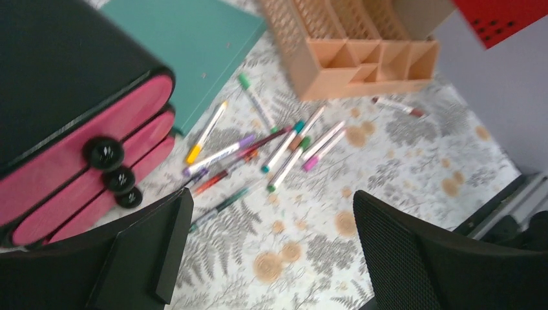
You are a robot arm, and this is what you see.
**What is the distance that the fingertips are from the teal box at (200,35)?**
Looks like 43.6 centimetres.

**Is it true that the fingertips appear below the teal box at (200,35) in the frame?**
Yes.

